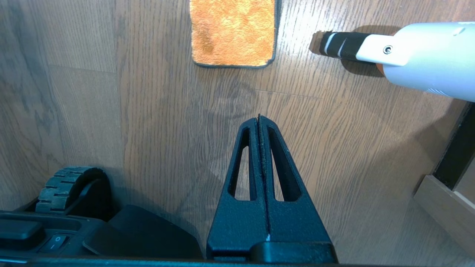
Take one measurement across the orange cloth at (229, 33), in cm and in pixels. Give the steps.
Real size: about 13.5 cm
Endpoints: (192, 33), (274, 33)
Size in pixels = 274 - 192 = 82 px
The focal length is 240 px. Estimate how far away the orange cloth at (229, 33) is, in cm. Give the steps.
Depth = focal length * real size / size in pixels = 240 * 13.5 / 82 = 39.5 cm
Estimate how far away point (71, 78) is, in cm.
43.9
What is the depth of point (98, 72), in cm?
43.2
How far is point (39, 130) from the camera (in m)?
0.483
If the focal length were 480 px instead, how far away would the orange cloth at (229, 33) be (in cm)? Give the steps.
Depth = focal length * real size / size in pixels = 480 * 13.5 / 82 = 79.0 cm
